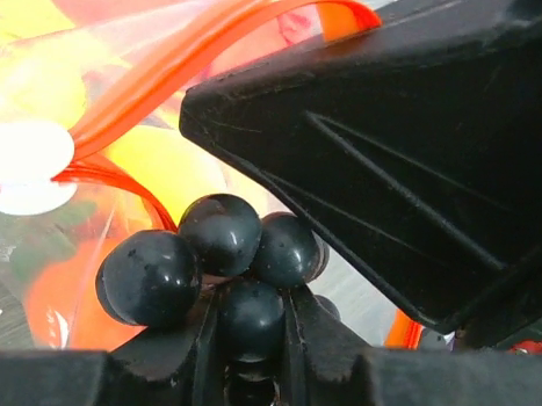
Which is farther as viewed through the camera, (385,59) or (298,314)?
(298,314)

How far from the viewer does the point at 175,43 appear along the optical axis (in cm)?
9.9

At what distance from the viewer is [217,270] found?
10.8 centimetres

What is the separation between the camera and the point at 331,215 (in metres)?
0.107

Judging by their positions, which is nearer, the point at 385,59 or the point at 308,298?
the point at 385,59

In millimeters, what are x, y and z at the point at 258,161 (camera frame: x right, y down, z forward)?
(-3, -10, 111)

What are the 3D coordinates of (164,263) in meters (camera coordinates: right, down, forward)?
(-0.022, 0.013, 0.092)

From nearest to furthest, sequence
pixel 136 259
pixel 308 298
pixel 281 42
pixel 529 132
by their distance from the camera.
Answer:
pixel 529 132 < pixel 136 259 < pixel 308 298 < pixel 281 42

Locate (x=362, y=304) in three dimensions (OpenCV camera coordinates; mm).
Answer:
(89, 99, 442)

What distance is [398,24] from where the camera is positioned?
0.086 m

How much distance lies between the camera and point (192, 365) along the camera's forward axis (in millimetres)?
78

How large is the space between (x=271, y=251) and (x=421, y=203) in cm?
4.1

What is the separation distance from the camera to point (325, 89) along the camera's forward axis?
0.089 m

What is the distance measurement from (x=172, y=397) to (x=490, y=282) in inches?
2.44

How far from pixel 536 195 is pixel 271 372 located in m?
0.075

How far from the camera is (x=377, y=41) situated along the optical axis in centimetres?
8.5

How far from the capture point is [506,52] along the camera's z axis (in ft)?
0.215

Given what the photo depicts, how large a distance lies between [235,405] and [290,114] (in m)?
0.075

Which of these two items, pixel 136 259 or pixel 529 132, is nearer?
pixel 529 132

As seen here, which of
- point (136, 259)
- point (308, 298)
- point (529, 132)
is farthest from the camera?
point (308, 298)

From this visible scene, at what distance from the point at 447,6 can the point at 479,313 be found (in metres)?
0.059

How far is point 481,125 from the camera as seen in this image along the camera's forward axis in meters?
0.075
